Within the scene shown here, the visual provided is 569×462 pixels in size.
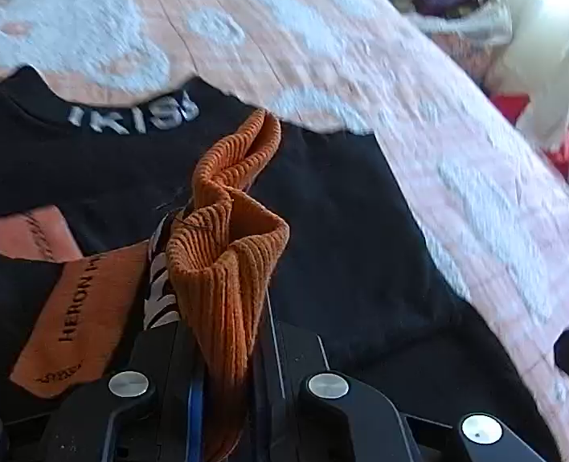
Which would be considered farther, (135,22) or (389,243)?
(135,22)

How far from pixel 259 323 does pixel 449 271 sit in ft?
0.939

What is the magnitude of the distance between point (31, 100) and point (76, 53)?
0.097 m

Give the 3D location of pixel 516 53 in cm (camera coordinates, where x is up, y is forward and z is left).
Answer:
(59.1, 152.8, -83.4)

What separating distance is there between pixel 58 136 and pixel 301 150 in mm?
174

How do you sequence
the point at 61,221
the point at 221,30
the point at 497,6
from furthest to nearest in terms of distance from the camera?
1. the point at 497,6
2. the point at 221,30
3. the point at 61,221

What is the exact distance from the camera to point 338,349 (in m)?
0.266

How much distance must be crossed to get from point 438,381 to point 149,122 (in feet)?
0.794

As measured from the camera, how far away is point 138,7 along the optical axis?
0.417 meters

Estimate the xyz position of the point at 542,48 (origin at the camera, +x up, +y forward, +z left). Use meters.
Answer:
(0.581, 1.437, -0.898)

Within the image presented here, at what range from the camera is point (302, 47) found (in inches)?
19.46

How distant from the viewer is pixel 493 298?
0.359 metres

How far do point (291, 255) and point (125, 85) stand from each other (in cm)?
17.6

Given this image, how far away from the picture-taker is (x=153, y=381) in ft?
0.266

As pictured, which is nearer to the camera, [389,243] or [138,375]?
[138,375]

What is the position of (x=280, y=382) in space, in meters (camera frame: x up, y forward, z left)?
(-0.026, 0.083, 0.000)

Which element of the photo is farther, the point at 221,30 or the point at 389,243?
the point at 221,30

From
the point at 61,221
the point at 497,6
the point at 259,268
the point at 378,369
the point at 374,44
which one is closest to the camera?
the point at 259,268

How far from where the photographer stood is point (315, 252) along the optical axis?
0.304 meters

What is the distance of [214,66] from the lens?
15.98 inches

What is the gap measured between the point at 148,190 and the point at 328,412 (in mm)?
219

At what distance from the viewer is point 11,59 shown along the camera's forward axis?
302mm

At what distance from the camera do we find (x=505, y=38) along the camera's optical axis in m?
1.453
